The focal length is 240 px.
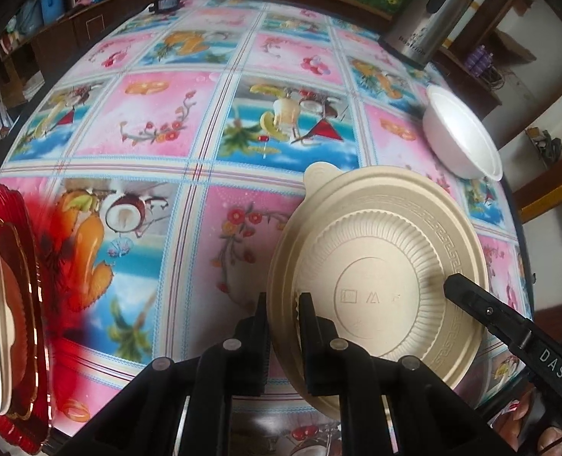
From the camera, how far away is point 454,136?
183mm

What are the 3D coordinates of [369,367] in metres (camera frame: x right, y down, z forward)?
(0.028, 0.044, 0.062)

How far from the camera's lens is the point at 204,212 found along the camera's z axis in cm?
15.3

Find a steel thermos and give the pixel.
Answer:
(421, 26)

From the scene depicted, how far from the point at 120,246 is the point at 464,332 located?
0.771 ft

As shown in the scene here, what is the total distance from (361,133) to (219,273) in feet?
0.624

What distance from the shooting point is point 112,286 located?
12.0 cm

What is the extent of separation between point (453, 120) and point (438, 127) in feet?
0.353

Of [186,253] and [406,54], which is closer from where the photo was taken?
[186,253]

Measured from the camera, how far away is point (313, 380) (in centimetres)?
6.4

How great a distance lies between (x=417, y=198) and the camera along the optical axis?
0.417 feet

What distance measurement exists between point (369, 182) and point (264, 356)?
100 mm

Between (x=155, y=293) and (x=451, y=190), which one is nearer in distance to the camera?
(x=155, y=293)

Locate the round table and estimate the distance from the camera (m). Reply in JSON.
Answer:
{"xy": [173, 133], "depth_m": 0.172}

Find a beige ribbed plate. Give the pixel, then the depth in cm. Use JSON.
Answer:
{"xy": [379, 285], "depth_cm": 14.1}

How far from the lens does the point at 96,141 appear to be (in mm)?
155

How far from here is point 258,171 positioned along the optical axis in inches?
6.84

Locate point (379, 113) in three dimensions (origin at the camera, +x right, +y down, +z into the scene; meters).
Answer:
(0.118, -0.140, 0.243)

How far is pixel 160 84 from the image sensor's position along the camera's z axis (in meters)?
0.194

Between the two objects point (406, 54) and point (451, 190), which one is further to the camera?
point (406, 54)
